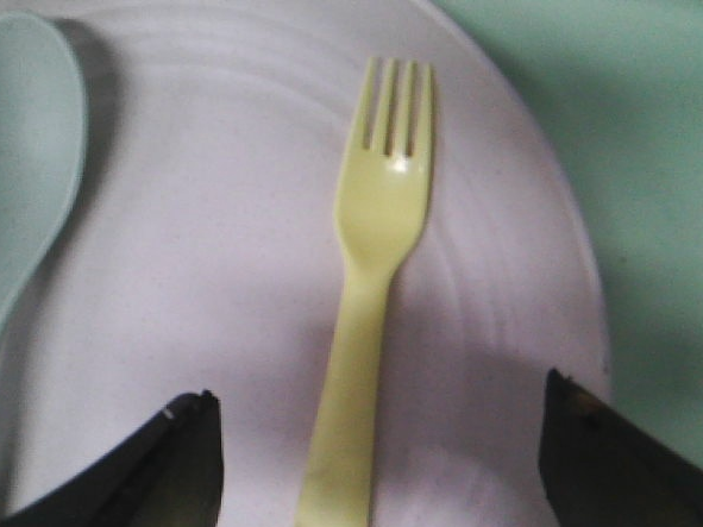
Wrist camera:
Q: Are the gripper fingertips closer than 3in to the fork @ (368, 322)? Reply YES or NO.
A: YES.
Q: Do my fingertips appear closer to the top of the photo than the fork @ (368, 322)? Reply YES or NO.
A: NO.
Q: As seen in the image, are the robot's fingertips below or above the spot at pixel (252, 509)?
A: Above.
